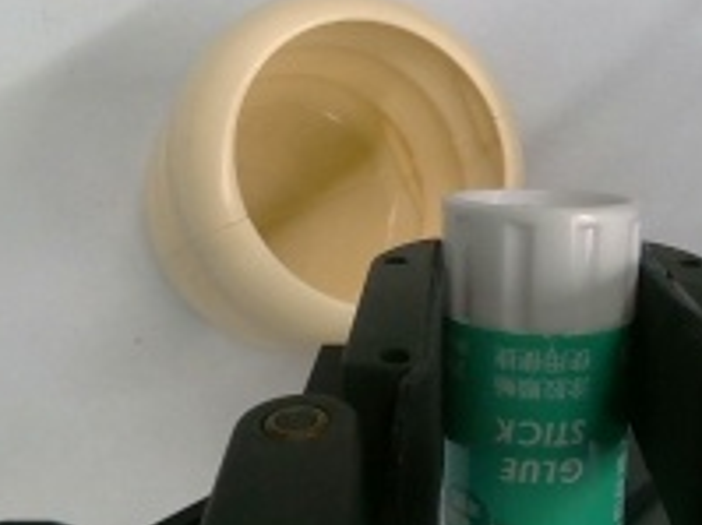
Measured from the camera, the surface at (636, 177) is 359 millimetres away.
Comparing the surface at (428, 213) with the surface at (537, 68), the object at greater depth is the surface at (537, 68).
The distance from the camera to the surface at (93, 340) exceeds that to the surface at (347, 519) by 214 millimetres.
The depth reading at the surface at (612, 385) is 86 millimetres.
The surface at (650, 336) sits 85 millimetres from the camera.
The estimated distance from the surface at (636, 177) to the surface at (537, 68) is 73 millimetres.
